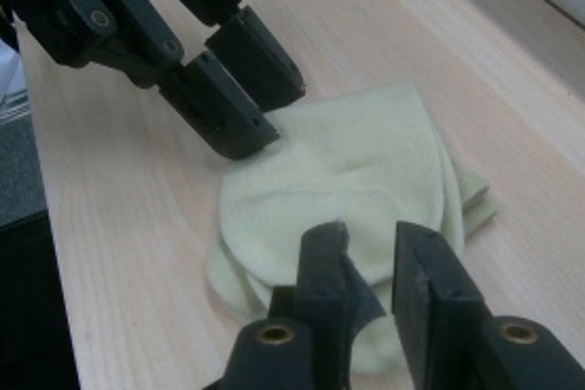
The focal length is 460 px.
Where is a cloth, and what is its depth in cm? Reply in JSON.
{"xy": [359, 168], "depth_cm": 16.6}
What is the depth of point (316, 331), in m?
0.069
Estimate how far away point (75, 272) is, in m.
0.168
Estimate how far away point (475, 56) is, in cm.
21.3
